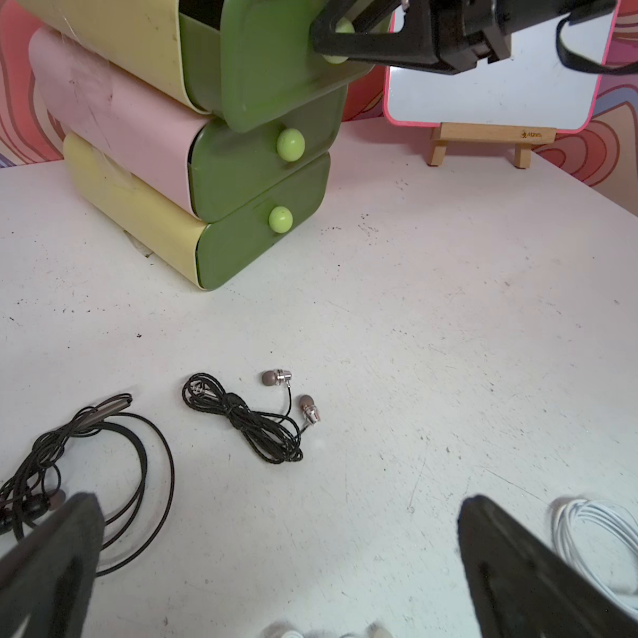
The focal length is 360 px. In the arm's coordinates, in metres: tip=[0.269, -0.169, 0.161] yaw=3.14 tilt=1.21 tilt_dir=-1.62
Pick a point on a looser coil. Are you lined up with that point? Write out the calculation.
Looser coil: pixel (84, 475)
Spot straight below the gripper: (260, 594)
Gap right in the image ~ -0.118 m
Gap up in the image ~ 0.058 m
Image right, in the arm's axes = (cos(yaw), sin(yaw)) = (cos(3.14), sin(3.14)) = (-1.000, 0.002)
Image up, in the arm's axes = (-sin(yaw), cos(yaw)) = (-0.002, -1.000)
Move = gap right * image right + gap up * image up = -0.118 * (-1.000, 0.002) + 0.058 * (-0.002, -1.000) = (0.118, -0.058) m
Goal = tip + move = (0.269, -0.169) + (0.118, -0.058) = (0.387, -0.227) m
Distance to move = sqrt(0.118**2 + (-0.058)**2) = 0.131 m
Lined up (within 0.02 m)? 0.131 >= 0.02, so no
